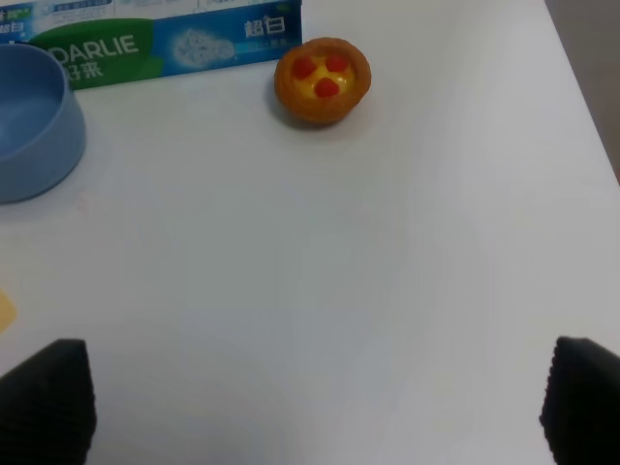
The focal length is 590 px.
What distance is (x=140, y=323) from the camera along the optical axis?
0.375m

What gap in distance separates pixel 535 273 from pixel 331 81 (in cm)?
19.7

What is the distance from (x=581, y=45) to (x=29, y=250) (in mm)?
813

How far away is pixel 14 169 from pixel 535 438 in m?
0.372

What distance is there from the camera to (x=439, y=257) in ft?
1.302

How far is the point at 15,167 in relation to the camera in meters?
0.406

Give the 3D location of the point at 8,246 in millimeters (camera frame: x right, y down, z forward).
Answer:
(-207, 9, 407)

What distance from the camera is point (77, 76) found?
47.1cm

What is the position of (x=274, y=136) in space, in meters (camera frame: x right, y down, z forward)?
(-0.029, -0.075, 0.456)

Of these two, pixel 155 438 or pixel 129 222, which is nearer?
pixel 155 438

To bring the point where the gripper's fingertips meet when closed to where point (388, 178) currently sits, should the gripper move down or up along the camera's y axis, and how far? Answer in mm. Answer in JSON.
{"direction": "up", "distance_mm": 70}

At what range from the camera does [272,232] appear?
16.12 inches

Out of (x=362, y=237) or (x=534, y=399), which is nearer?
(x=534, y=399)

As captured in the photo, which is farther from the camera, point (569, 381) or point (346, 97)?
point (346, 97)

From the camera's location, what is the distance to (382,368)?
35.6 cm

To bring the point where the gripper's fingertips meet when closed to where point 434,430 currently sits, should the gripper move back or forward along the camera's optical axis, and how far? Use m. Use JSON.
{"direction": "forward", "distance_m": 0.215}

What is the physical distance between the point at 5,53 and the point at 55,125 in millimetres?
94

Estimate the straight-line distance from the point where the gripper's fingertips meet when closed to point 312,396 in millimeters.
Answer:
236

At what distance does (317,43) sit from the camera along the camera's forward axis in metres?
0.452

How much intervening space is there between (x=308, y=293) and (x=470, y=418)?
12.3 centimetres

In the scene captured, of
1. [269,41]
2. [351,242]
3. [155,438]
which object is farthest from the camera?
[269,41]

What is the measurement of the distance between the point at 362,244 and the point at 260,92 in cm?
16.4

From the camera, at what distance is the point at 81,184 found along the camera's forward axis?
1.423ft

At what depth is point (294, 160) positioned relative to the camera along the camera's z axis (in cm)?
44.3

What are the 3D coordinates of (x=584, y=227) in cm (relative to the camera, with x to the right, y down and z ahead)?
(18.7, -0.4, 40.8)

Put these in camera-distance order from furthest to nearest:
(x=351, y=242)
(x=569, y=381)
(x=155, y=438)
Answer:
(x=351, y=242)
(x=155, y=438)
(x=569, y=381)

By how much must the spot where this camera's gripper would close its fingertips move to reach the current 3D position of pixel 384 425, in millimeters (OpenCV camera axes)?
(38, 79, 217)
